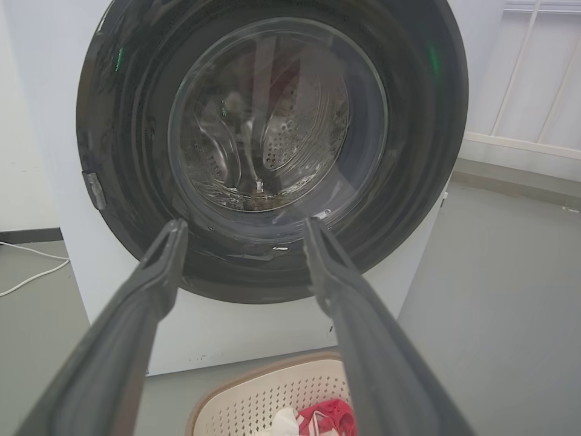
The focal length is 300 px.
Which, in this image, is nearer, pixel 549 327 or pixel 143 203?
pixel 143 203

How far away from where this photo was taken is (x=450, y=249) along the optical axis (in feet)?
3.68

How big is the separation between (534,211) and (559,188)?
0.717ft

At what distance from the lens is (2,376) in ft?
1.84

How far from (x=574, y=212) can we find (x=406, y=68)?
4.992 ft

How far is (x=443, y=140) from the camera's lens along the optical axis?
17.42 inches

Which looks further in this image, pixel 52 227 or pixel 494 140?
pixel 494 140

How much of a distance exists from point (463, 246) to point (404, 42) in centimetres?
96.7

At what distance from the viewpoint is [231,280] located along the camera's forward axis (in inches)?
18.45

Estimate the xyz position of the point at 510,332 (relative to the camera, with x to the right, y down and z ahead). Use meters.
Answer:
(0.554, 0.288, 0.810)

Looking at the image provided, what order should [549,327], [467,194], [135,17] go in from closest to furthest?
[135,17], [549,327], [467,194]

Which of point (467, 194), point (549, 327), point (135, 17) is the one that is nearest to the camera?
point (135, 17)

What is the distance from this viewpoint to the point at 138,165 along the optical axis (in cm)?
34.3

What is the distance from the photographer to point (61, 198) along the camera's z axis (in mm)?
346

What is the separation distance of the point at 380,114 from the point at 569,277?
3.327ft

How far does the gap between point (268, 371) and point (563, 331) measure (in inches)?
31.47

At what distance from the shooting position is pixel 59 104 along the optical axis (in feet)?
0.97

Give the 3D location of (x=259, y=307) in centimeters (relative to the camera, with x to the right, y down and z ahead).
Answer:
(-5.9, 17.1, 56.8)

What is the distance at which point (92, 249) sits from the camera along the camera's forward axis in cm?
39.5

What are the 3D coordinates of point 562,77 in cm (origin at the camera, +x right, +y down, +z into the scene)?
(118.1, -61.0, 135.6)

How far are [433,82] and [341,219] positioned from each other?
0.23 m

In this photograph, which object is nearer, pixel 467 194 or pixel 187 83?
pixel 187 83

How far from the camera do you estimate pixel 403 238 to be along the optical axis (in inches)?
20.07
